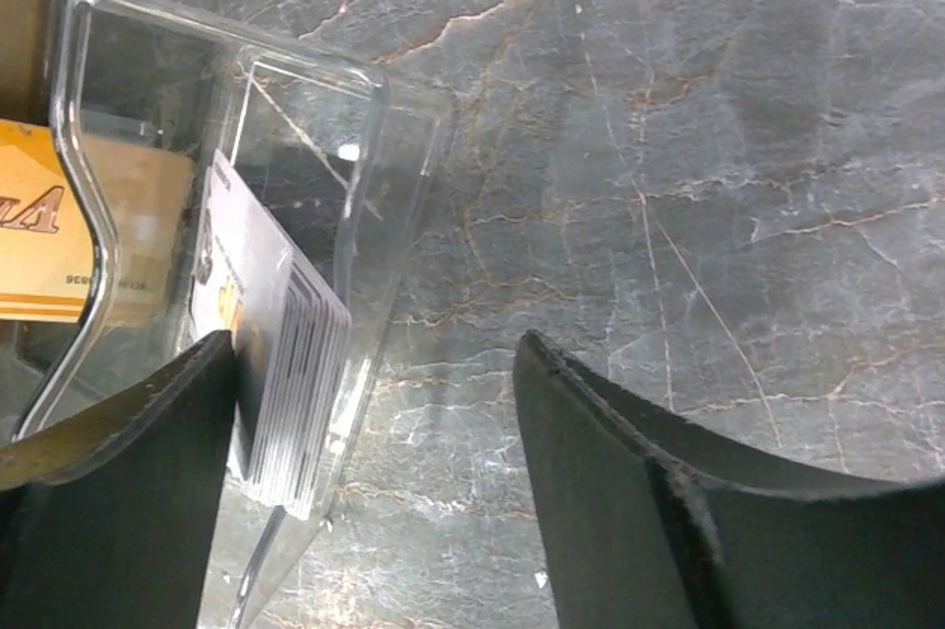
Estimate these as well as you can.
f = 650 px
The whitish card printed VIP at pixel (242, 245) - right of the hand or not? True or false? False
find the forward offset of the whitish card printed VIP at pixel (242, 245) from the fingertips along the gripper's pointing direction Approx. 1.6 centimetres
